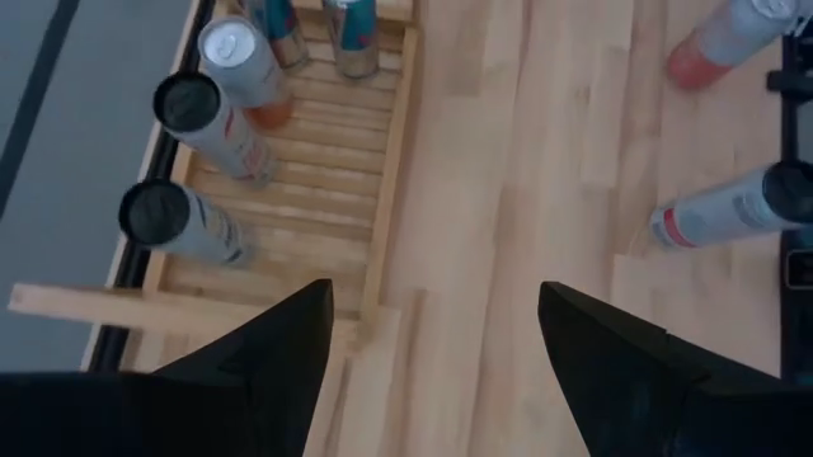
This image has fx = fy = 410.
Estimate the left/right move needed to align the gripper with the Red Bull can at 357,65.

Left 0.071m

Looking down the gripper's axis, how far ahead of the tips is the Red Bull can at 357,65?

0.407m

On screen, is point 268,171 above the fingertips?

Yes

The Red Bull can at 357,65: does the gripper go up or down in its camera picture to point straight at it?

Up

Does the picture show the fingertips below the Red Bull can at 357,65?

Yes

